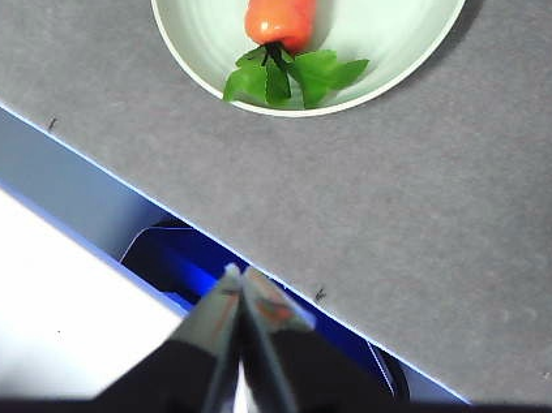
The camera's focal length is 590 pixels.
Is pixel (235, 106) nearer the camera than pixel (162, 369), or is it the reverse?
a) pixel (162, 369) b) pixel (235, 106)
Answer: a)
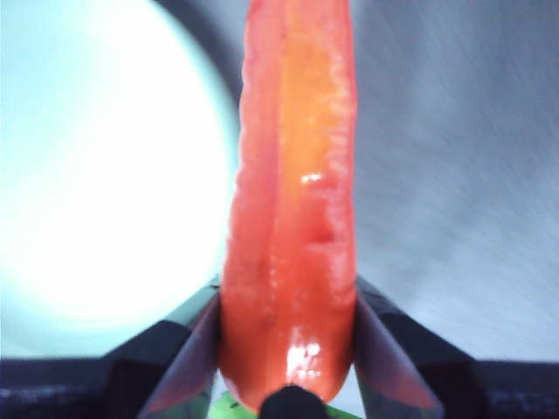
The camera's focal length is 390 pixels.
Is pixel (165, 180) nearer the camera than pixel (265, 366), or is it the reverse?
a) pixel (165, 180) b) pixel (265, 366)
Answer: b)
